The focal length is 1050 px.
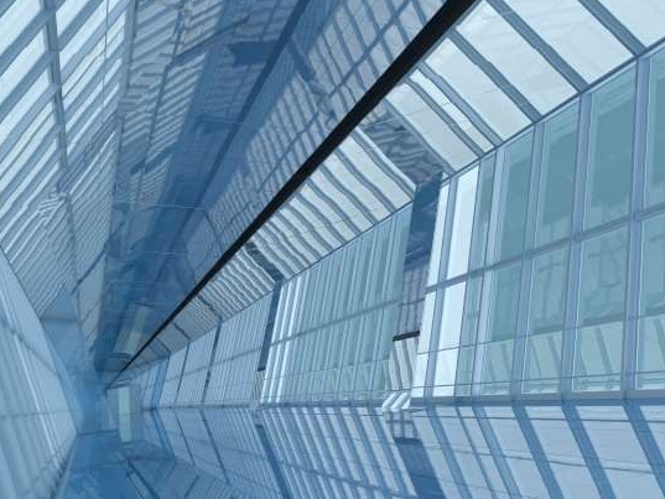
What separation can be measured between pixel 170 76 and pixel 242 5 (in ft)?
7.81

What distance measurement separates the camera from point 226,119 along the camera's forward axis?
1257cm

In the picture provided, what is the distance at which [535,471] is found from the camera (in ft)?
26.6

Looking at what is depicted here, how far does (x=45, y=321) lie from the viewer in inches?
750

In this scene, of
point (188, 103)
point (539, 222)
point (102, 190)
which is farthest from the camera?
point (539, 222)

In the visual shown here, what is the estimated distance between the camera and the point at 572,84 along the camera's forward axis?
15.4m

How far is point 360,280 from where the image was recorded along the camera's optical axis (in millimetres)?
53119

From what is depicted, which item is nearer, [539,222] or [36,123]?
[36,123]

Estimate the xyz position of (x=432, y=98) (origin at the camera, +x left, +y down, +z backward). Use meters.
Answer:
(-1.18, -1.76, -12.52)

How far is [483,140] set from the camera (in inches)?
733

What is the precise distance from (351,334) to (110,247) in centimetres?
3003

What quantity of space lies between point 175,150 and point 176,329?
130ft

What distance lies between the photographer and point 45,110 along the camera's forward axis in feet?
41.6

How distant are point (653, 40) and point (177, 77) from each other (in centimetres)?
654

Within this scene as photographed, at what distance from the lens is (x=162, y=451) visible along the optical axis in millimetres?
20568

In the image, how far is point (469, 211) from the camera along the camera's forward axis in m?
20.8

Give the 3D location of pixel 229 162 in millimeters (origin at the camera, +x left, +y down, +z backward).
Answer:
(1416, -1199, -14885)

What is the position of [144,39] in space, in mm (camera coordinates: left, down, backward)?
(1764, -1933, -9830)

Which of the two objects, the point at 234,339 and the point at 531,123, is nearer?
the point at 531,123

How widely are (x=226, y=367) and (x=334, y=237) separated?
29.5 metres

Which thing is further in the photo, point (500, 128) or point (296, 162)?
point (500, 128)

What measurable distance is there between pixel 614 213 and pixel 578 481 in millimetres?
31947

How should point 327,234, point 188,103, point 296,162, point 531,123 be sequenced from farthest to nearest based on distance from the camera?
point 327,234, point 531,123, point 296,162, point 188,103
